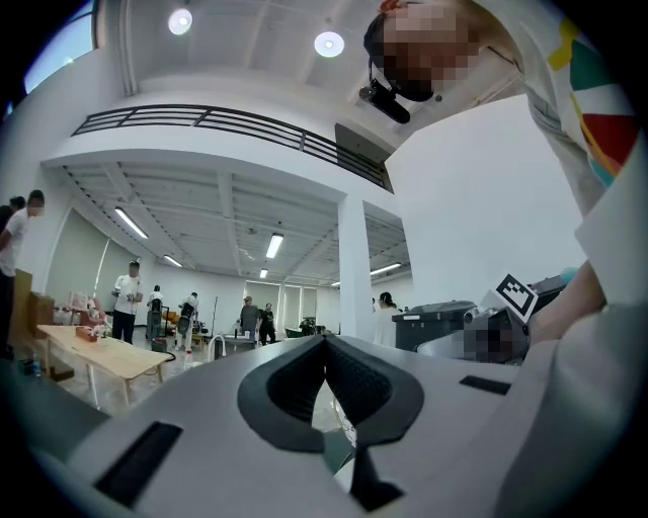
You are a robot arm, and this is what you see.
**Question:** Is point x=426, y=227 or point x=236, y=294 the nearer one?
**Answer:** Point x=426, y=227 is nearer.

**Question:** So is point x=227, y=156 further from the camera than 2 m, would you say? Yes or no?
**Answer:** no

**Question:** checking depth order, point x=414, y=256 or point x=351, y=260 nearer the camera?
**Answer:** It looks like point x=351, y=260 is nearer.

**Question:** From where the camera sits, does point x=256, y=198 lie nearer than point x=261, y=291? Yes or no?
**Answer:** yes

